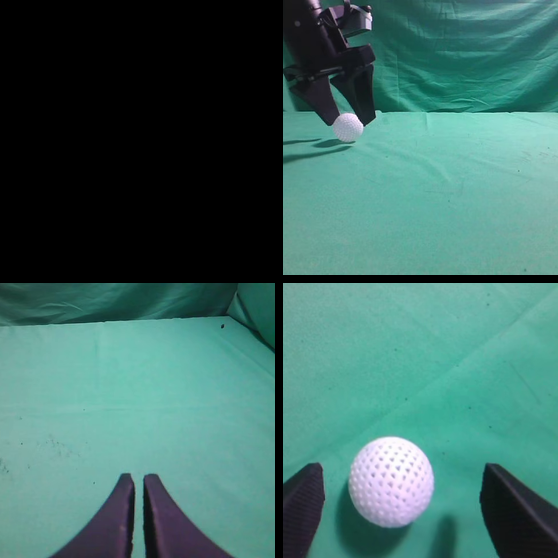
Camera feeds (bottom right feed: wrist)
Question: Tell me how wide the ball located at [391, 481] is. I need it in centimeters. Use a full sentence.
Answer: The width across the ball located at [391, 481] works out to 3.9 cm.

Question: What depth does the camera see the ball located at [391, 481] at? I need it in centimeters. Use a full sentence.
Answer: The distance from the camera to the ball located at [391, 481] is 12.0 cm.

